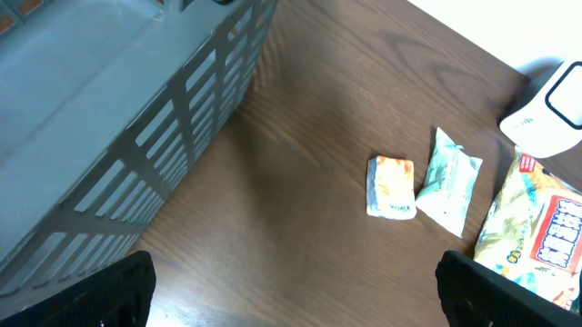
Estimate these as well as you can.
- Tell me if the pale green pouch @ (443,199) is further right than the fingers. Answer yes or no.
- Yes.
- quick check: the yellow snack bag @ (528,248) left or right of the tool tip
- Right.
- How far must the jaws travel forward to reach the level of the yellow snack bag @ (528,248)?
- 19.7cm.
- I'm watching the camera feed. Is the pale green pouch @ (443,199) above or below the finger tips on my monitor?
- Above.
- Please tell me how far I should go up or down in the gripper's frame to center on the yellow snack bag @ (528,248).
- 17.0cm down.
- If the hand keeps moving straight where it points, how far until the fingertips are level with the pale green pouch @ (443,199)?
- 23.7cm.
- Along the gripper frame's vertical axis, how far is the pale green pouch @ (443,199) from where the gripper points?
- 12.7cm down.
